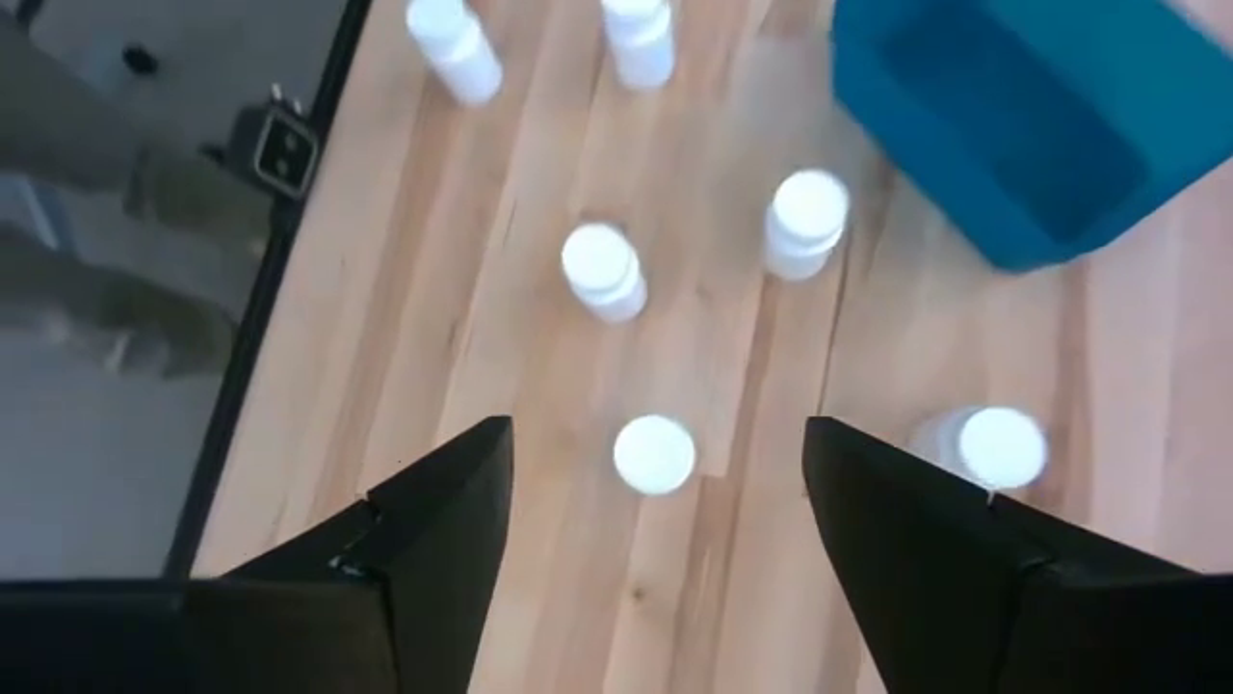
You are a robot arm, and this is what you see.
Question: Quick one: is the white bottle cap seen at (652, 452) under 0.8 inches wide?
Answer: nope

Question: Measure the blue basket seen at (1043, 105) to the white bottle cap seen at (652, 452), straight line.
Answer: I get 31.5 centimetres.

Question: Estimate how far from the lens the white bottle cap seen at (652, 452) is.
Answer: Its depth is about 29.9 centimetres.

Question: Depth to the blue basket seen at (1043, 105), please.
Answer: 37.1 centimetres or so.

